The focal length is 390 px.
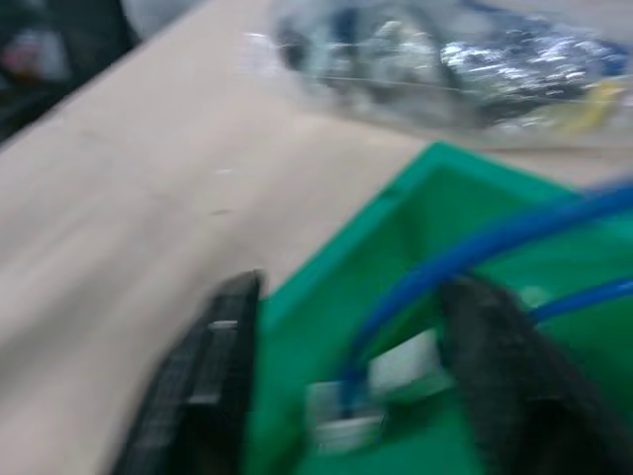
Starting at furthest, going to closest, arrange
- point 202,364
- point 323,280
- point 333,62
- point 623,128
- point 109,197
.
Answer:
point 109,197 > point 333,62 > point 623,128 > point 323,280 > point 202,364

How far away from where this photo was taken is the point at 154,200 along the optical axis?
1.166 feet

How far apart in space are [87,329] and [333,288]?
0.729ft

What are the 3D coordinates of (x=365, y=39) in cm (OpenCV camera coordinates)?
(3.9, -14.3, 27.8)

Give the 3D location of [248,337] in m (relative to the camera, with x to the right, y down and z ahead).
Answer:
(-0.013, 0.020, 0.079)

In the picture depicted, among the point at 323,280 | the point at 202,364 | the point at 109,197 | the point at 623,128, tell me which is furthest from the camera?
the point at 109,197

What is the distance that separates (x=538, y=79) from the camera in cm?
20.7

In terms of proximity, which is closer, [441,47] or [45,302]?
[441,47]

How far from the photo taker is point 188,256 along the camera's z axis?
11.52 inches

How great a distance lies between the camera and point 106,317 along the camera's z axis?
0.278m

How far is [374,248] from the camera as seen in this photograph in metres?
0.147

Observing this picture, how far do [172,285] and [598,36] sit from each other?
301mm

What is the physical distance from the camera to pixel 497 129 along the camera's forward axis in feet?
0.769

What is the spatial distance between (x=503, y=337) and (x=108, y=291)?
0.296m

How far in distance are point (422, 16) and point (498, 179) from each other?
169mm

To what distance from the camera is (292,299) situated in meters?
0.133

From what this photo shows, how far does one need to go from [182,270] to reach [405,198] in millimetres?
192

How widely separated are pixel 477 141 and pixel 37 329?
34.8 cm

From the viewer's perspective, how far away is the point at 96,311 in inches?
11.24

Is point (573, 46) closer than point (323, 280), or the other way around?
point (323, 280)

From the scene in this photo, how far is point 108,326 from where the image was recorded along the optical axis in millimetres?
272

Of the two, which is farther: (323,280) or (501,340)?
(323,280)

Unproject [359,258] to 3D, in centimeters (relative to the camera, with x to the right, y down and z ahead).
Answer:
(1.8, 0.8, 14.4)
